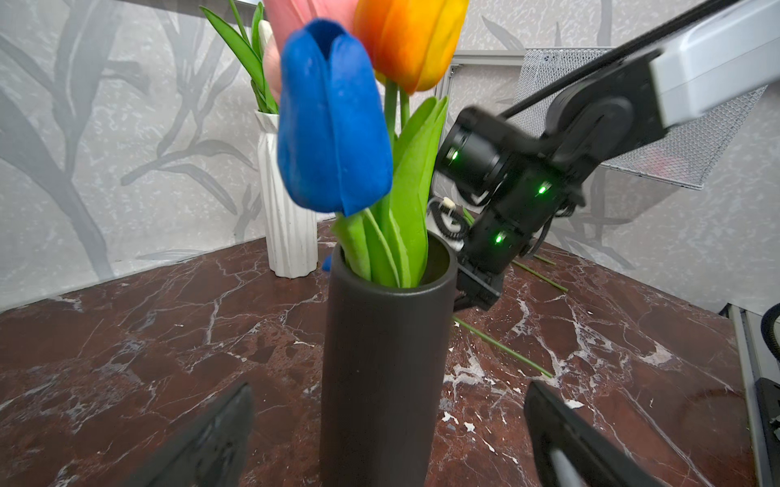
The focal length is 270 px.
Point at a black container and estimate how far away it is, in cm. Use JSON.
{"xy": [388, 325], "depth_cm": 12.7}
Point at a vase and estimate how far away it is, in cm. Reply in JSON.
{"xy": [291, 222], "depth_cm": 42.2}
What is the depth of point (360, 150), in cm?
6.9
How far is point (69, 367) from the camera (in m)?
0.303
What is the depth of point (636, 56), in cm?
20.4
